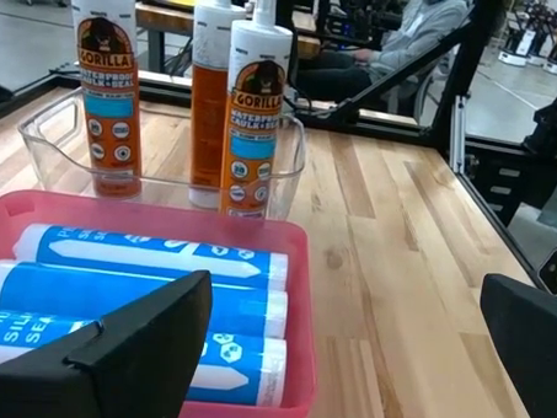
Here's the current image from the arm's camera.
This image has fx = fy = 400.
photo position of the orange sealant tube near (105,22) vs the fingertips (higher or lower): higher
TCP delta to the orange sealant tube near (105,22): left by 193 millimetres / up by 102 millimetres / forward by 275 millimetres
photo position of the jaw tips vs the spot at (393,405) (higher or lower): higher
